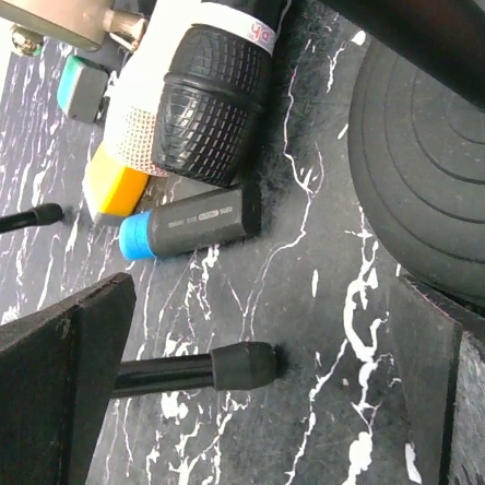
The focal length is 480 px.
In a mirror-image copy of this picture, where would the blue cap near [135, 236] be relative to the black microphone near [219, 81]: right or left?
Right.
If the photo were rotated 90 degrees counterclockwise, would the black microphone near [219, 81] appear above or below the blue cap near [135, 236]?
Above.
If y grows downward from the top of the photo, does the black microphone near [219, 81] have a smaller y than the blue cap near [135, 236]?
Yes.
